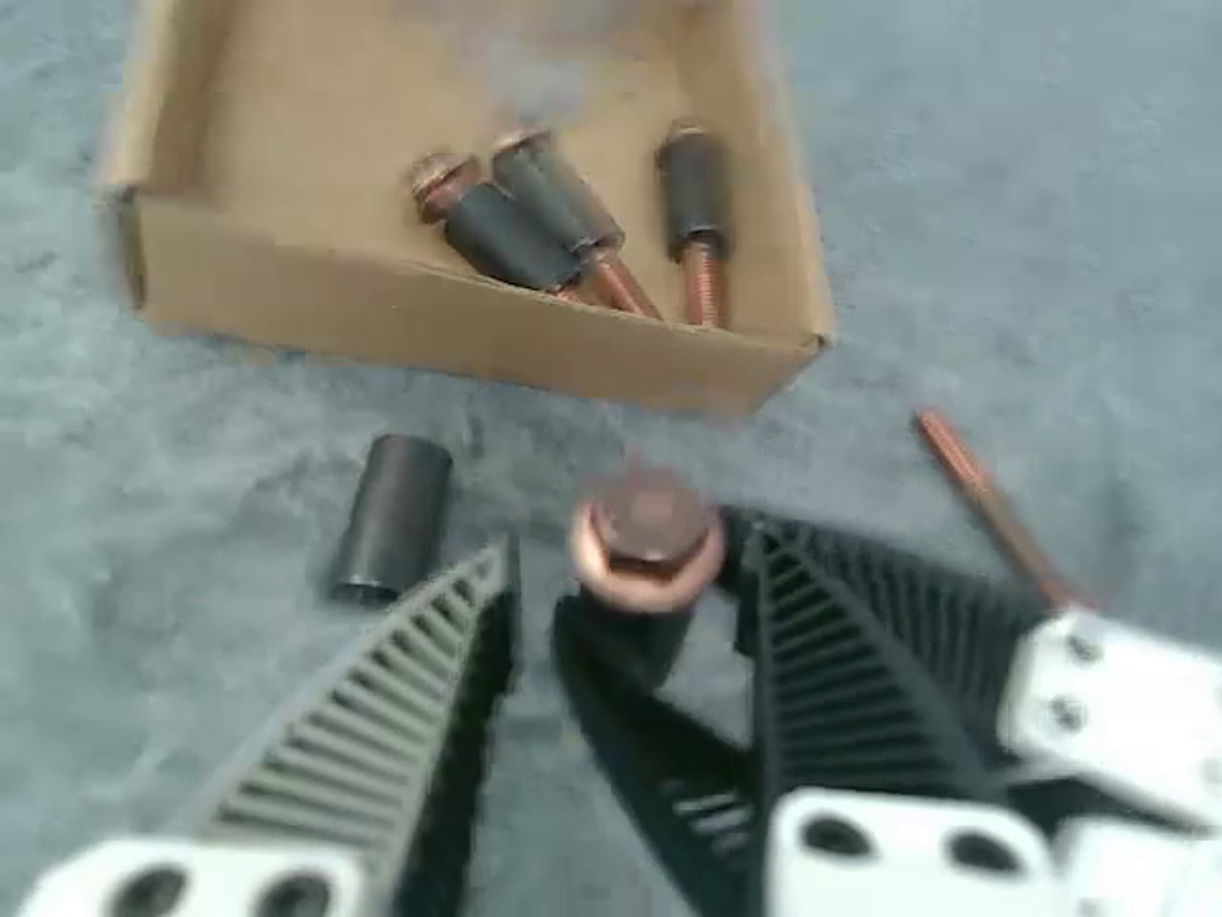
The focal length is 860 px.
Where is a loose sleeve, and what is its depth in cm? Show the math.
Pixel: (392, 518)
Edges: (369, 606), (426, 438)
Span in pixels = √((426 − 369)² + (606 − 438)²) = 177 px
Physical span ≈ 3.2 cm
Depth = focal length × physical span / span in pixels = 860 × 3.2 / 177 = 15.5 cm
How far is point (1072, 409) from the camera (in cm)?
24.1
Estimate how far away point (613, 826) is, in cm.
15.7
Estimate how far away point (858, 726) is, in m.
0.085
